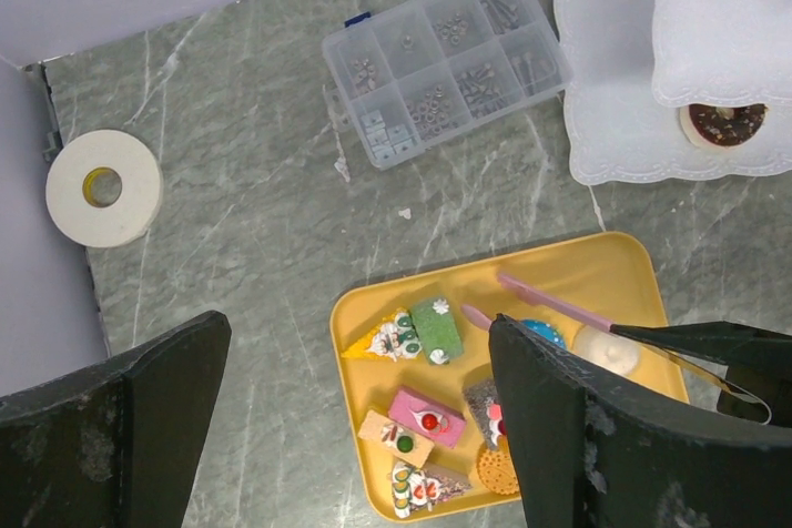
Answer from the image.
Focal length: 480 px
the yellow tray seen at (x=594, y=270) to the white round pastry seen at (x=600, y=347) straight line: 3.0 inches.
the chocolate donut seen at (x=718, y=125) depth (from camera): 17.1 inches.
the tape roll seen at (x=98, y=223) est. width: 4.8 inches.
